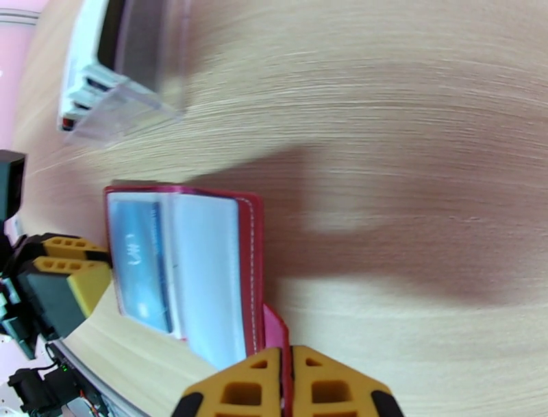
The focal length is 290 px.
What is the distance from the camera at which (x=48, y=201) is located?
26.1 centimetres

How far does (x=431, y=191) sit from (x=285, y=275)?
0.079m

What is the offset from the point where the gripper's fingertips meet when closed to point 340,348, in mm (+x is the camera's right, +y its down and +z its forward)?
(27, 19, 44)

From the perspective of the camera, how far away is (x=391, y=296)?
0.120 m

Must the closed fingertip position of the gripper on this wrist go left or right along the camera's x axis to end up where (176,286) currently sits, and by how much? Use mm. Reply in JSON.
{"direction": "left", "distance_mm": 66}

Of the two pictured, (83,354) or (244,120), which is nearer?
(244,120)

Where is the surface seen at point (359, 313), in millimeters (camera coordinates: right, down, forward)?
(36, 46, 127)

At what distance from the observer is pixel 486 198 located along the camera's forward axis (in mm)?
98

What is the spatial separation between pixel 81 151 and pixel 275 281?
8.39 inches

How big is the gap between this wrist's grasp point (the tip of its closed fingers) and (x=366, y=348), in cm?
5.7

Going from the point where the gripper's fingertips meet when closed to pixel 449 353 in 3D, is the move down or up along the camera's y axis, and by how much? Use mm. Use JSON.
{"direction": "down", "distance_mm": 19}

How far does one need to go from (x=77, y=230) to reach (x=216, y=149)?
192mm

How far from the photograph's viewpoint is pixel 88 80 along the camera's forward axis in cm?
9.8

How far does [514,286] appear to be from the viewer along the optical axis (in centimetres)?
9.5

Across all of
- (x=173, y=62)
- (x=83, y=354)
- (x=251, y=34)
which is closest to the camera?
(x=251, y=34)

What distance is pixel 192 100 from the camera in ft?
0.491

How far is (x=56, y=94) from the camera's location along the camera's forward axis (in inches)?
9.28

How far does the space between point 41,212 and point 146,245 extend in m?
0.273

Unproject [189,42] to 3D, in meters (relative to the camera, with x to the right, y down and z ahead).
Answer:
(-0.058, -0.106, 0.146)

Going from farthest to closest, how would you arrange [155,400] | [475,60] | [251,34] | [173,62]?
[155,400], [173,62], [251,34], [475,60]

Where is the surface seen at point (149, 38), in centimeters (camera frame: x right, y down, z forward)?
(-6.5, -8.6, 10.8)

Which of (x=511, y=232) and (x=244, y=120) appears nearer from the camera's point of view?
(x=511, y=232)

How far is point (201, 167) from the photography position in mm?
152

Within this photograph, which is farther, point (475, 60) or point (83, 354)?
point (83, 354)

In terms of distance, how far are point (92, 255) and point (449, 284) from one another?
23.9 cm

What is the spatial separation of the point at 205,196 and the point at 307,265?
58 millimetres

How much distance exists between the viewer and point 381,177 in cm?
11.6
